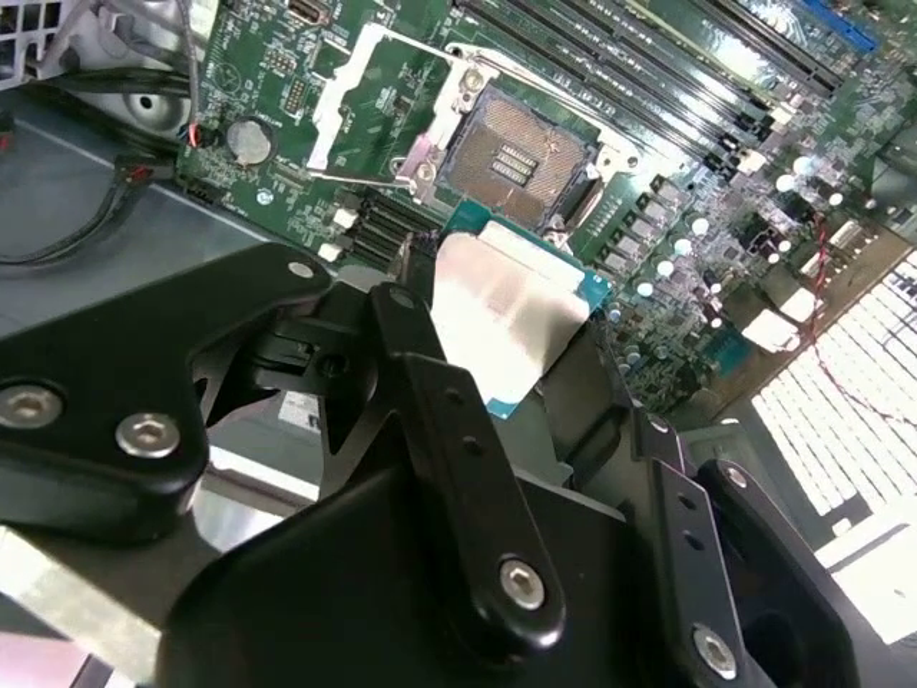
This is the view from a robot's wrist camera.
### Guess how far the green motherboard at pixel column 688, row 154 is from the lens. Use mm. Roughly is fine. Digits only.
258

